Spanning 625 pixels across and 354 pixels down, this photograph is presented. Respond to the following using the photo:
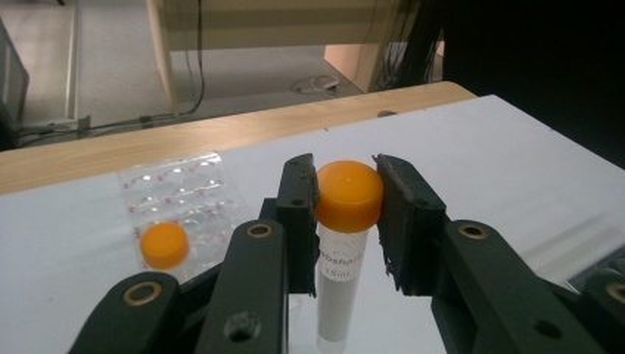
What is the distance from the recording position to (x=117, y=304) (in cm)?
5.4

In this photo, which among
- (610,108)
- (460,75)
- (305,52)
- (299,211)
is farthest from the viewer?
(305,52)

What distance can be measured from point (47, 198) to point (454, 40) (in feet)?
5.070

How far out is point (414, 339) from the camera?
0.254 meters

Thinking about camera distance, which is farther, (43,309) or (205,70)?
(205,70)

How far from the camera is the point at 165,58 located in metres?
1.421

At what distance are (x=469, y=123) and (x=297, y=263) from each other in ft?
1.754

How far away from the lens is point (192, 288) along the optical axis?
6.6cm

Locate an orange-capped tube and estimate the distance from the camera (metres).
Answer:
(341, 251), 0.104 metres

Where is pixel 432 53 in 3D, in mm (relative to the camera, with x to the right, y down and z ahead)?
(573, -586, 1514)

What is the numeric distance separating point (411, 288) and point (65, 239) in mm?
309

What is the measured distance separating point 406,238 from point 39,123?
1.845 meters

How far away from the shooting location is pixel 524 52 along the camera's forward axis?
1.113 meters

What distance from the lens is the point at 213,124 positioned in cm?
46.3

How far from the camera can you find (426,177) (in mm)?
407

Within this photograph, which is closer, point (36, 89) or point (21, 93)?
point (21, 93)

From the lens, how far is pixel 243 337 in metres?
0.048

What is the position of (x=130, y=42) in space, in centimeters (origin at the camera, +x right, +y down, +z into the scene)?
(-125.2, -93.2, 219.0)
